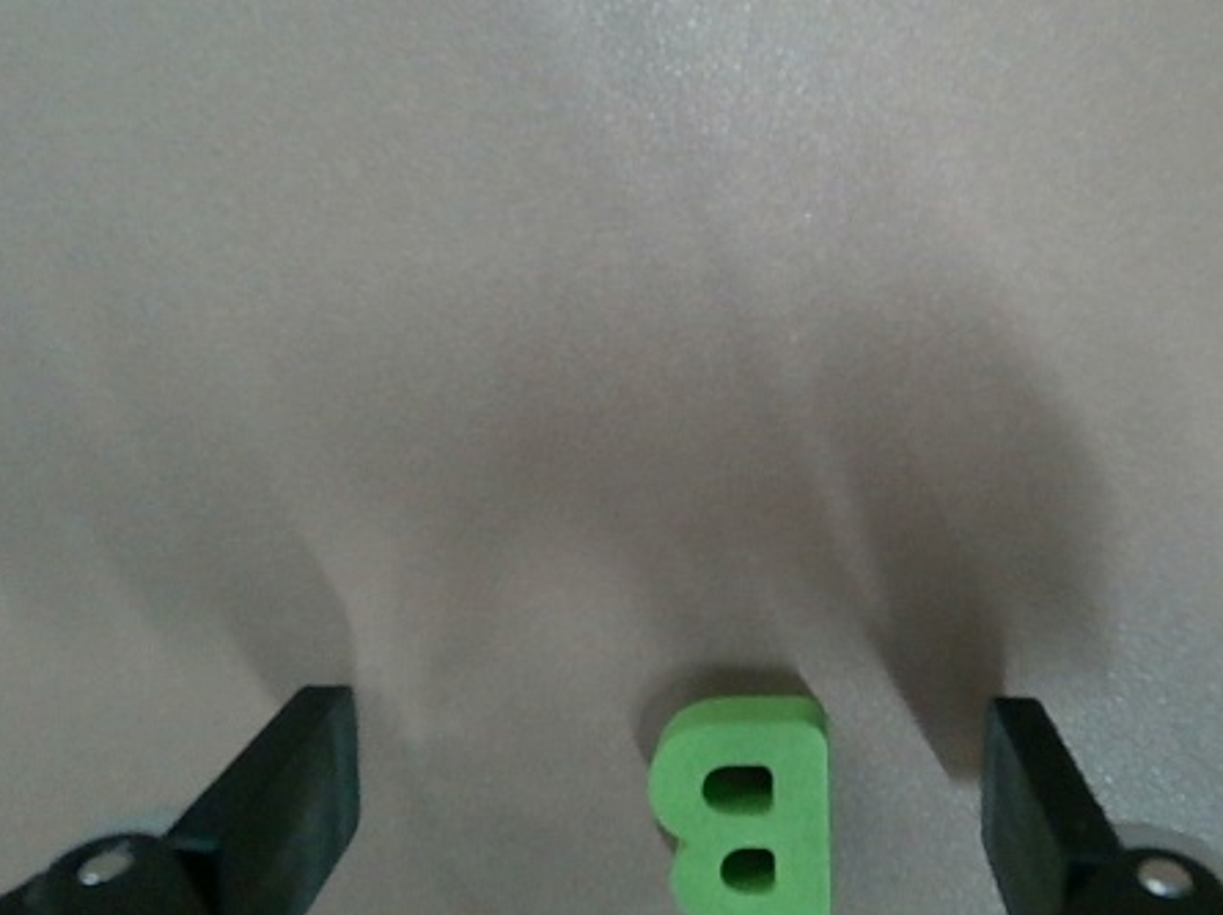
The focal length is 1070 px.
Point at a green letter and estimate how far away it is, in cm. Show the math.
Pixel: (740, 765)
Opposite edges: (658, 816), (828, 816)
Size in pixels = 828 − 658 = 170 px
Physical size ≈ 2.3 cm
Distance = focal length × physical size / size in pixels = 1070 × 2.3 / 170 = 14.5 cm
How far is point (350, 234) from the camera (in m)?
0.146
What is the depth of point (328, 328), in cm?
14.7
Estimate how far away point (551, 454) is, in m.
0.148
